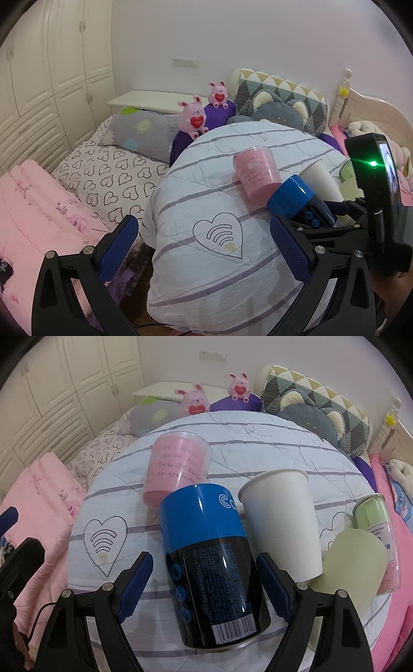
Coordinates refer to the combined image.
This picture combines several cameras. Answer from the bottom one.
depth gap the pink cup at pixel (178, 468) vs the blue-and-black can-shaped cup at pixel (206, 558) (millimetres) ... 46
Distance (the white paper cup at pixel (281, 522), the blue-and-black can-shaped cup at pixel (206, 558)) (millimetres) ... 61
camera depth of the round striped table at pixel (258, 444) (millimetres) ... 228
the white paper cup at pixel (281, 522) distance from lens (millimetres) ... 107
